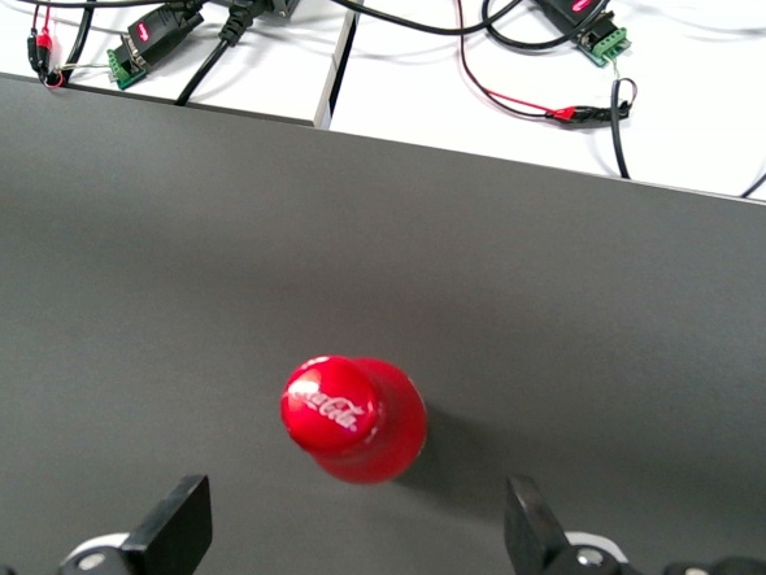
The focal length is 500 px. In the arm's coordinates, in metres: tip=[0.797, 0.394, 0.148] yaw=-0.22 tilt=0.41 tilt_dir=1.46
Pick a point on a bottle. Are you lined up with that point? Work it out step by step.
Bottle: pixel (351, 418)
Where the gripper would land: (362, 479)
Gap right in the image ~ 0.003 m
Gap up in the image ~ 0.018 m
Image right, in the arm's axes = (cos(yaw), sin(yaw)) = (cos(-0.22), sin(-0.22)) = (0.976, -0.218)
Image up, in the arm's axes = (-sin(yaw), cos(yaw)) = (0.218, 0.976)
Move = gap right * image right + gap up * image up = 0.003 * (0.976, -0.218) + 0.018 * (0.218, 0.976) = (0.007, 0.017) m
Goal = tip + move = (0.797, 0.394) + (0.007, 0.017) = (0.804, 0.411) m
Length of the move = sqrt(0.007**2 + 0.017**2) = 0.018 m
Lined up (within 0.02 m)? 0.018 < 0.02, so yes
